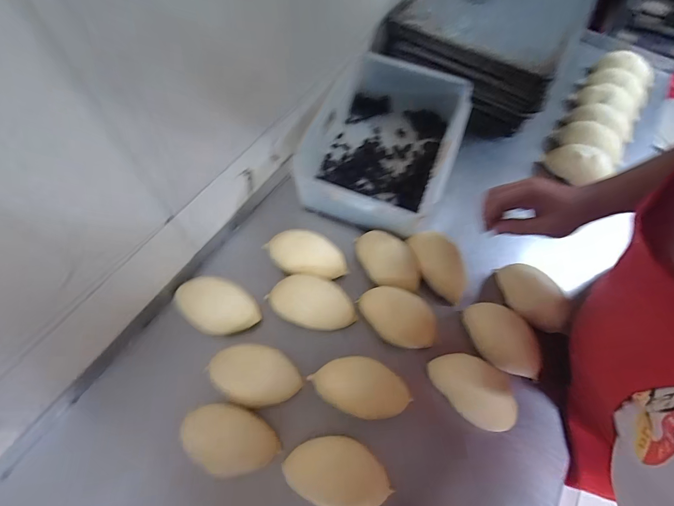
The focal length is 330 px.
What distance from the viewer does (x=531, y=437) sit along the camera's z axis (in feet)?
1.505

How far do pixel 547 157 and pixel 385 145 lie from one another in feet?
1.081

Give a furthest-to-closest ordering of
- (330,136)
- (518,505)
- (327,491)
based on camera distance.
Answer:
(330,136), (518,505), (327,491)

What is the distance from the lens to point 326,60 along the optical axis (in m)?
0.852

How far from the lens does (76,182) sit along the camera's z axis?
1.059ft

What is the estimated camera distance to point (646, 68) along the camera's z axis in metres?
0.822

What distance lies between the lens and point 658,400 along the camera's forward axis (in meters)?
0.197

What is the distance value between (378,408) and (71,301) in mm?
394

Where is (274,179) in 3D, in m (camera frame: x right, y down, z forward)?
(-0.117, -0.138, 0.623)

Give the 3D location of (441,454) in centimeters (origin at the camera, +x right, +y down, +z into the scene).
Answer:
(14.6, 27.9, 46.1)

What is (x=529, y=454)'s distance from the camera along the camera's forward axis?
1.484 ft

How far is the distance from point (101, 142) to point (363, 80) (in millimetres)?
555

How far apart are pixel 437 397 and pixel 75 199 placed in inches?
19.87

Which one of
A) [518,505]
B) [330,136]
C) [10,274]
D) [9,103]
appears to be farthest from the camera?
[330,136]

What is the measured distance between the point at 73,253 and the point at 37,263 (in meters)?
0.035

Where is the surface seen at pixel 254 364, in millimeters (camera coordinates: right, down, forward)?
(-114, 155, 462)

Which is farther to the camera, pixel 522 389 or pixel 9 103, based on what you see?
pixel 522 389

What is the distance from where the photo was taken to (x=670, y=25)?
3.476 ft

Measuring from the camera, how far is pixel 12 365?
36.2cm

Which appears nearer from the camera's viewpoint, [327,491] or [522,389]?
[327,491]

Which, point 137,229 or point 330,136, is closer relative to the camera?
point 137,229

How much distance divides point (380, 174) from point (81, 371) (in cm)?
57.7

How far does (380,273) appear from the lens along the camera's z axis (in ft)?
1.697
